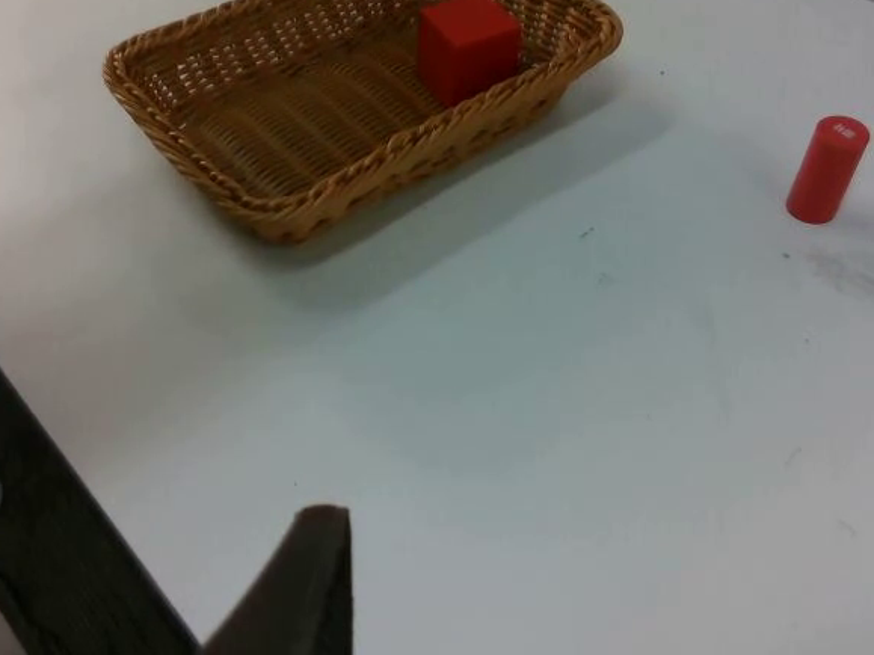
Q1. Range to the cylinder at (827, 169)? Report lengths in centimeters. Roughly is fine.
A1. 52cm

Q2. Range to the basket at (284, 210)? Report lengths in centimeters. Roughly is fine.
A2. 49cm

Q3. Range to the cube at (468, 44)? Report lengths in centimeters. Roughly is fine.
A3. 57cm

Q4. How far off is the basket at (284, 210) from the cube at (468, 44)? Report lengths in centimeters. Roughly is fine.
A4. 17cm

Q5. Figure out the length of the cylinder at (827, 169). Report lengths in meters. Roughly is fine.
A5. 0.07m

